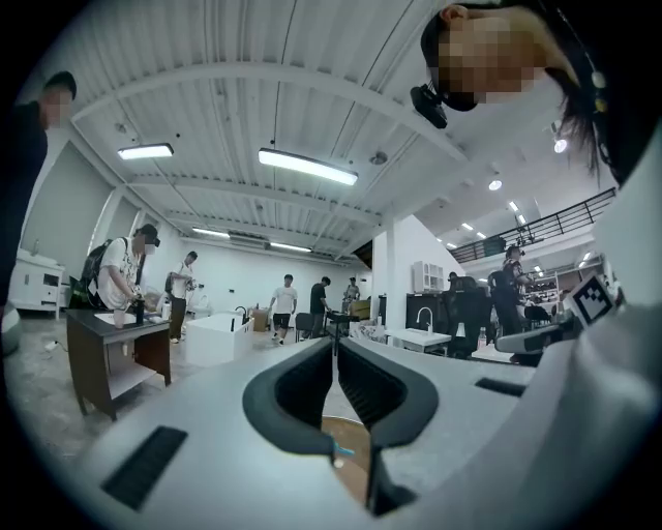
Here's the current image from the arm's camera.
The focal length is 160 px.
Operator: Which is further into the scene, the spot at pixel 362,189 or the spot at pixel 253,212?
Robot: The spot at pixel 253,212
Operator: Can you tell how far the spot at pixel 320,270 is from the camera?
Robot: Around 5.24 metres
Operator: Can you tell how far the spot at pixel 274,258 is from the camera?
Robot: Around 4.84 metres
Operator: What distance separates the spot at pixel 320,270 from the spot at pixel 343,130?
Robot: Around 4.24 metres
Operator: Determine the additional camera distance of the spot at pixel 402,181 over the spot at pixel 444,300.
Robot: Around 0.47 metres
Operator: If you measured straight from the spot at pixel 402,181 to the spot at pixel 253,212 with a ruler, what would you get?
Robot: Around 3.04 metres
